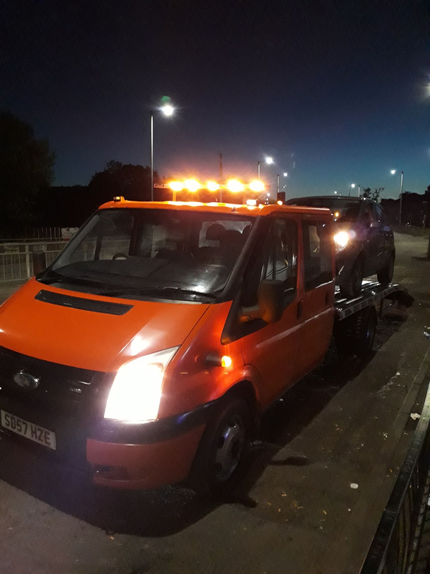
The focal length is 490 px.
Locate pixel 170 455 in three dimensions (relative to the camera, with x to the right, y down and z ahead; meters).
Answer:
(-0.27, 1.02, 2.97)

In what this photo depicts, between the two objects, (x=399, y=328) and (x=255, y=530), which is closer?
(x=255, y=530)

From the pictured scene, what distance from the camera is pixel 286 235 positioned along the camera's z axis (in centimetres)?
438

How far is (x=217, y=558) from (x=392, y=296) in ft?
22.4

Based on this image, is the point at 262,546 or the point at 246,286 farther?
the point at 246,286

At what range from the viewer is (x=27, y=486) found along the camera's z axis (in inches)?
140

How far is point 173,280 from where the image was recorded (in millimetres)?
3684

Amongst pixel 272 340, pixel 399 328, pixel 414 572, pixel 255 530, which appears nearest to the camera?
pixel 414 572

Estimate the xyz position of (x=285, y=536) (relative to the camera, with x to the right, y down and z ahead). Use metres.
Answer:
(0.46, 1.62, 3.18)

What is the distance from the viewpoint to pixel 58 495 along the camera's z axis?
11.4 ft

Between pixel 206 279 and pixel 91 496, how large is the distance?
5.81ft

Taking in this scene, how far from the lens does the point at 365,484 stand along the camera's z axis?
12.6 ft

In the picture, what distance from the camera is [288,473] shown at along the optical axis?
3.96 metres

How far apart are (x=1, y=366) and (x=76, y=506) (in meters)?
1.11

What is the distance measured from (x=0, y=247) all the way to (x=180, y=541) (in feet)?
58.8

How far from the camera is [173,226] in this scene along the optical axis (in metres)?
4.31

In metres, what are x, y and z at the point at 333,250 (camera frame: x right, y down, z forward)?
(1.31, -0.41, 5.36)

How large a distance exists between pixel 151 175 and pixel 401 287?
14.3 metres

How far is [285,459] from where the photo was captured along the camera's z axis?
4.18 metres

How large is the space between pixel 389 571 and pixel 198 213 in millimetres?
3027

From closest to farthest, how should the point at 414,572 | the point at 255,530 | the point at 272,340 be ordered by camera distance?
1. the point at 414,572
2. the point at 255,530
3. the point at 272,340

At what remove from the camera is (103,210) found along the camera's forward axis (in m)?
4.57

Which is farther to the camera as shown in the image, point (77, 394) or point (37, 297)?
point (37, 297)
